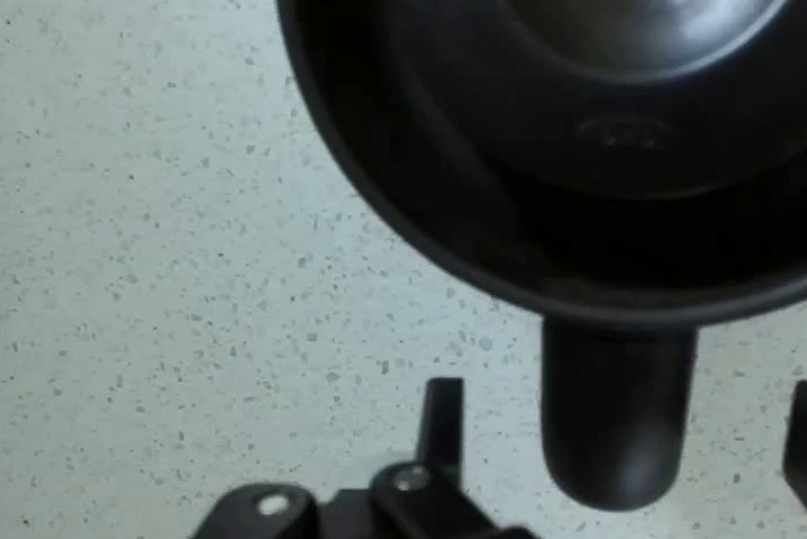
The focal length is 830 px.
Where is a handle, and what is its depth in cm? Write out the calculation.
Position in the image: (620, 424)
Opposite edges: (541, 412), (685, 420)
Size in pixels = sqrt((685 - 541)**2 + (420 - 412)**2) = 144 px
True size ~ 2.8 cm
Depth = focal length * true size / size in pixels = 830 * 2.8 / 144 = 16.1 cm
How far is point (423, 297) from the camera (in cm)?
33.2
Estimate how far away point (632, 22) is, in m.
0.135
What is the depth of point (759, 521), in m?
0.317
